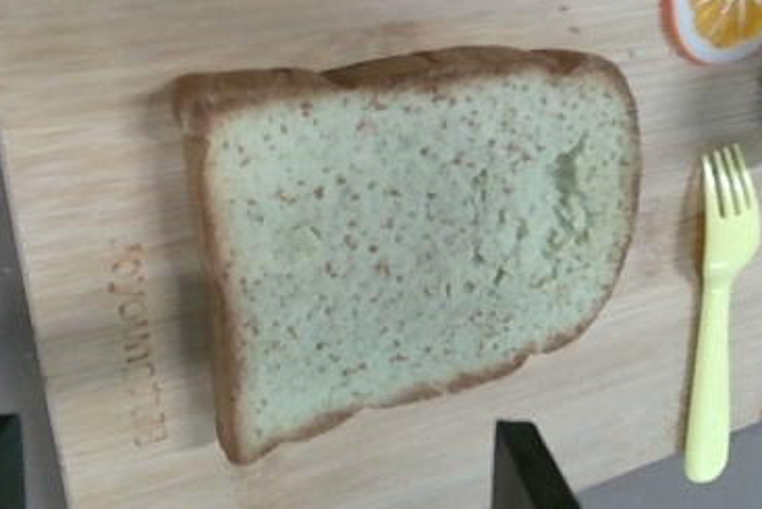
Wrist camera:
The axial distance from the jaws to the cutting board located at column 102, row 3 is 1.8 inches.
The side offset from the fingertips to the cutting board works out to 1.7 inches to the left.
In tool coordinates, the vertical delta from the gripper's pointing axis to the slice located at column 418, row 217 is 1.2 inches up.
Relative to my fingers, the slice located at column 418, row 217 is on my right.
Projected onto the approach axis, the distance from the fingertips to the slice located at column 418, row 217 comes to 2.8 inches.
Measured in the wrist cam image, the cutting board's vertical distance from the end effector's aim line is 3.6 inches up.
